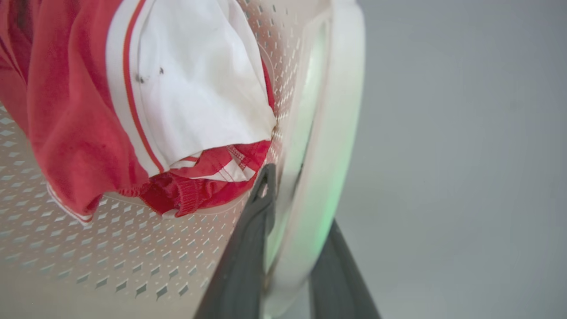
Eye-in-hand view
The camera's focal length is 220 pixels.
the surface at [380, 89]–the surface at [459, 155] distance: 0.125m
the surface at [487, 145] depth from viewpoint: 0.255m
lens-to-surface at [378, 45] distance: 0.241m
